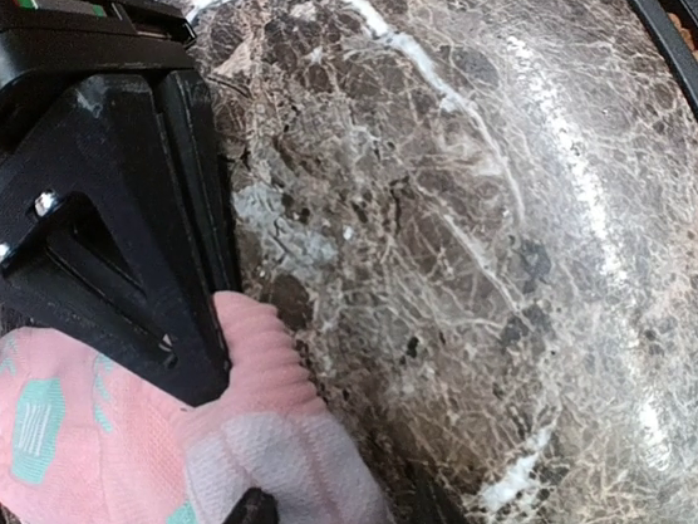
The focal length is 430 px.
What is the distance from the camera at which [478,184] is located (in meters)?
0.107

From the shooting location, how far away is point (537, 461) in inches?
3.75

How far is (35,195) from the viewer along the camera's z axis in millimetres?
67

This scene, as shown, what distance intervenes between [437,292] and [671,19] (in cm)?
11.3

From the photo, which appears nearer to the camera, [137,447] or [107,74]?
[107,74]

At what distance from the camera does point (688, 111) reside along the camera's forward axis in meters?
0.089

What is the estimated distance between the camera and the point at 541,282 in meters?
0.100

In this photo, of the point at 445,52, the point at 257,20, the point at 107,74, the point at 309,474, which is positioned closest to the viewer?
the point at 107,74

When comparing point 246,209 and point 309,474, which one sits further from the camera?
point 246,209

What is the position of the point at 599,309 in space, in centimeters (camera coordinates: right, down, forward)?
(6.2, 1.1, 9.4)

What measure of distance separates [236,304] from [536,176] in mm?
82

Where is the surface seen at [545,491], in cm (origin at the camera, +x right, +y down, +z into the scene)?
(5.2, 5.9, 9.4)

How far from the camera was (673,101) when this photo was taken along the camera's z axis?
91 millimetres

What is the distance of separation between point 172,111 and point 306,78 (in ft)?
0.166

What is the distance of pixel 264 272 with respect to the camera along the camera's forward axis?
0.406ft

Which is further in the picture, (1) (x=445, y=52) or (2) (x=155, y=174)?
(1) (x=445, y=52)

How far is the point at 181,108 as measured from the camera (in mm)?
89

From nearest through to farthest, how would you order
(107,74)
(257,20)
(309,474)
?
(107,74) → (309,474) → (257,20)

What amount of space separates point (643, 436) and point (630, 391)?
13 millimetres

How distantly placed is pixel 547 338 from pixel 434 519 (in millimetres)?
51

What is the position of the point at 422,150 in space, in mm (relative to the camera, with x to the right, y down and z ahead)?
(20, -30, 112)

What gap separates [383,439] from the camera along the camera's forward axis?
10.8 cm

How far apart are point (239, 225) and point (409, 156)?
0.179ft
